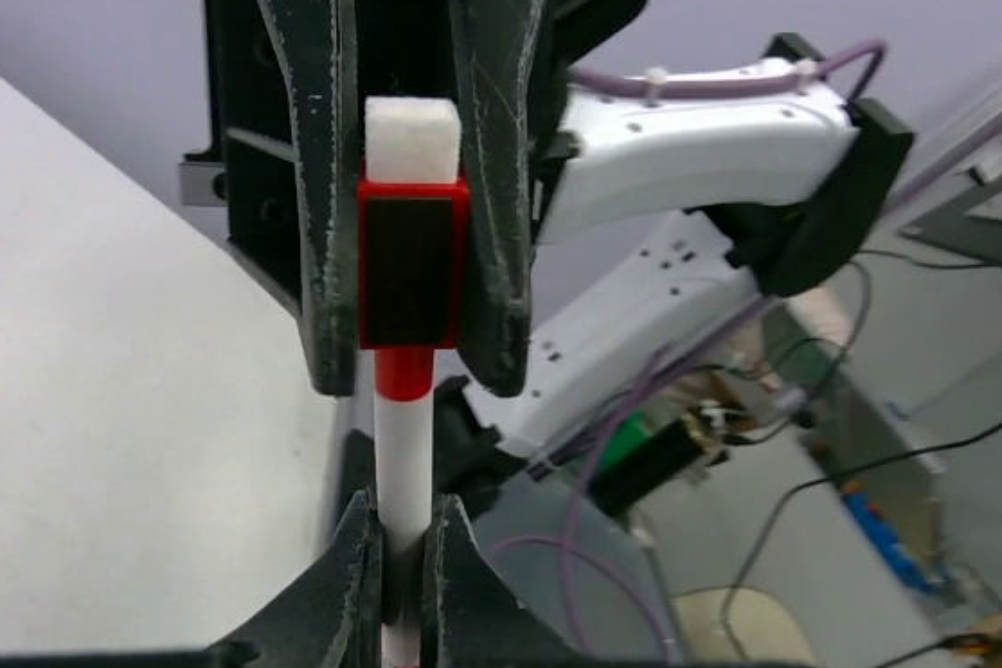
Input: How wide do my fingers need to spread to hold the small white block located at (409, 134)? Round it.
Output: 1 centimetre
